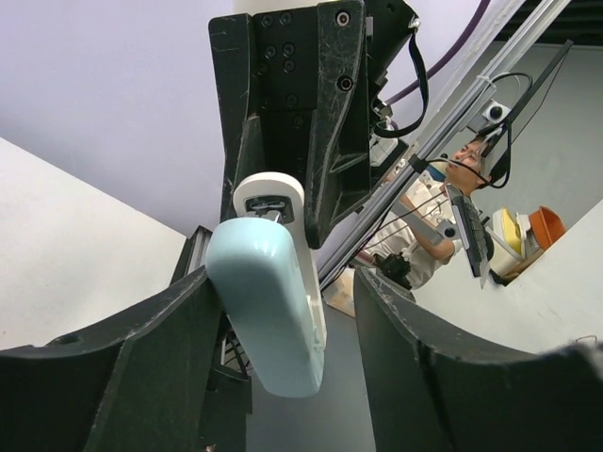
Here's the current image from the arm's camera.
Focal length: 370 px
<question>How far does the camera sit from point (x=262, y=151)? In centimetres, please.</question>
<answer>20.2 cm</answer>
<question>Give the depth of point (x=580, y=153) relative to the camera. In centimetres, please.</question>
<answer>282.3 cm</answer>
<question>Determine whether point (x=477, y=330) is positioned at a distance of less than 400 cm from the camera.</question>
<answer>yes</answer>
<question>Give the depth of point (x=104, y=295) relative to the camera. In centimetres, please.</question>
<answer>51.6 cm</answer>
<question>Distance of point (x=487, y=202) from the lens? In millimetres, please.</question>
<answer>3276 mm</answer>
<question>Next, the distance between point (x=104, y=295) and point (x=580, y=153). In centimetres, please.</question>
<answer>342.9 cm</answer>
